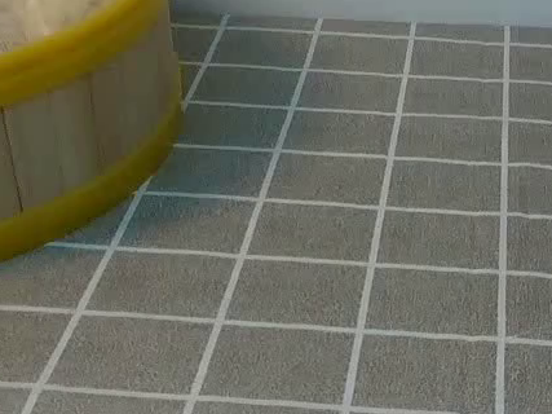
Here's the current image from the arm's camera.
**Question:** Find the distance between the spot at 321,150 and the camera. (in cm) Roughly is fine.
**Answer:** Around 45 centimeters

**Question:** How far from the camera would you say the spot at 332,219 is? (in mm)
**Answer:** Around 409 millimeters

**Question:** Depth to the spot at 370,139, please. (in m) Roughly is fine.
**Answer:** Around 0.46 meters

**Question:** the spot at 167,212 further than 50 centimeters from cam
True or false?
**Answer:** False

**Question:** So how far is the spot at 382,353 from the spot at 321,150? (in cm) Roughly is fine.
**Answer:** Around 12 centimeters

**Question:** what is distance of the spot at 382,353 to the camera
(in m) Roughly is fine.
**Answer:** Around 0.35 meters

